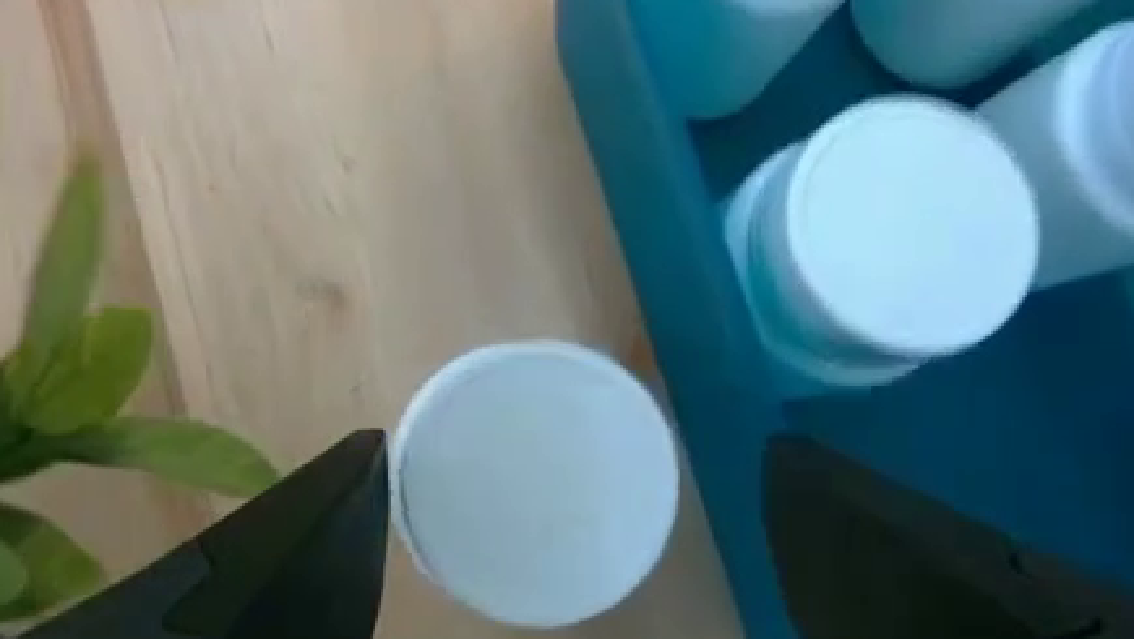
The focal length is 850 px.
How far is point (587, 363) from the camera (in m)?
0.107
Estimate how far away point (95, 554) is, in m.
0.165
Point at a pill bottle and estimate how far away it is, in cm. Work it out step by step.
Pixel: (535, 483)
Endpoints: (533, 340), (533, 627)
Span in pixels = 627 - 340 = 287 px
Physical span ~ 3.5 cm
Distance from the camera = focal length * physical span / span in pixels = 850 * 3.5 / 287 = 10.4 cm
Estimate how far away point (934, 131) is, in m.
0.113
